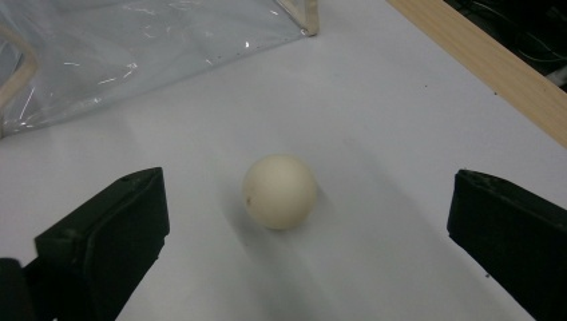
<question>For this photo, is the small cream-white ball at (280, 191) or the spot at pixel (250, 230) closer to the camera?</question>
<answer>small cream-white ball at (280, 191)</answer>
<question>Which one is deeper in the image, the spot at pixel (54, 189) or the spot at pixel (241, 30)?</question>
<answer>spot at pixel (241, 30)</answer>
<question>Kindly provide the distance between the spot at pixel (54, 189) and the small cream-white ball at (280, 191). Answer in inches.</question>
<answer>5.2</answer>
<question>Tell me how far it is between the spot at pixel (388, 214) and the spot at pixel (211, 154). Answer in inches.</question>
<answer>4.5</answer>
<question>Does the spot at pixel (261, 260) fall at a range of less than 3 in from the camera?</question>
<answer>no</answer>
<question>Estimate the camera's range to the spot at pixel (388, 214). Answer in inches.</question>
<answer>6.9</answer>
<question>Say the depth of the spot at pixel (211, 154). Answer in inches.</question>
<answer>7.3</answer>
